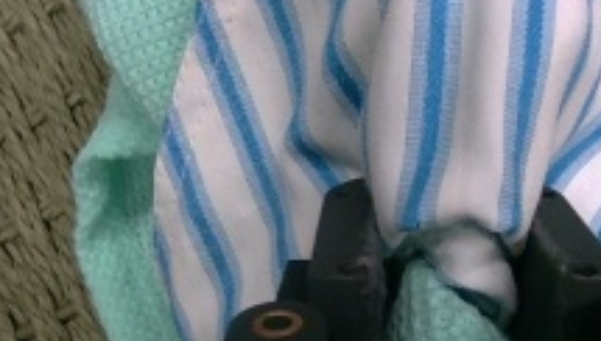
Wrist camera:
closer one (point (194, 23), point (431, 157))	Point (431, 157)
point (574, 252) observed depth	7.5 cm
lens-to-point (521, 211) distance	8.2 cm
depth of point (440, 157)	8.1 cm
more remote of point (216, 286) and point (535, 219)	Point (216, 286)
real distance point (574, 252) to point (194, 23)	7.0 cm
